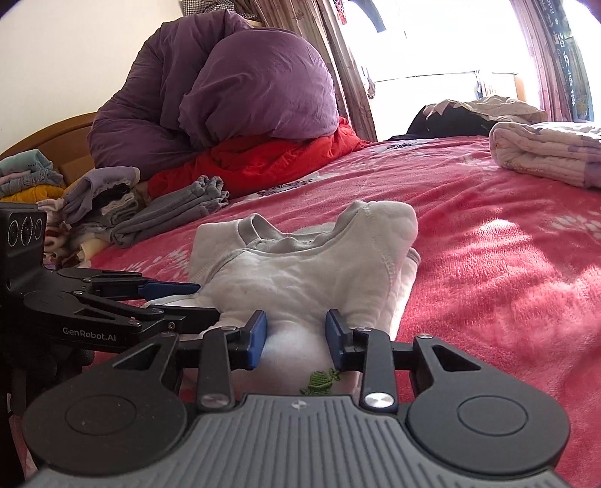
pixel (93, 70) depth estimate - 40.3 in
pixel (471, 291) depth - 6.5 in
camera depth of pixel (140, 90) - 26.9 in
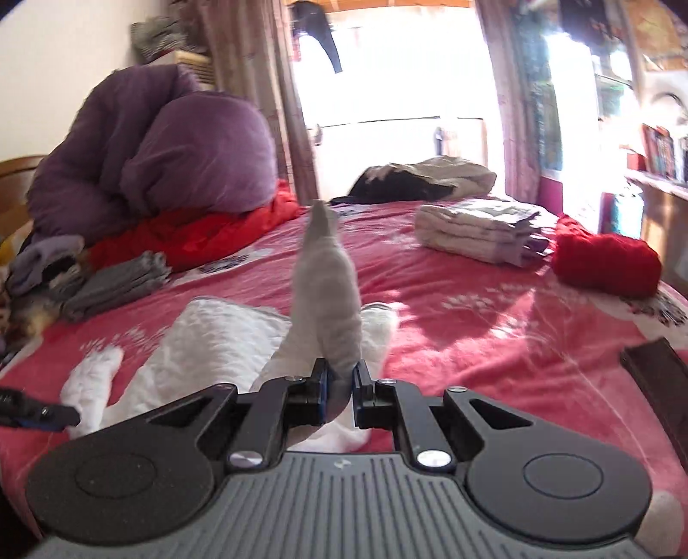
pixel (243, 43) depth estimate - 68.8 in
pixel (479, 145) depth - 120.2 in
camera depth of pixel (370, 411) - 3.6 in
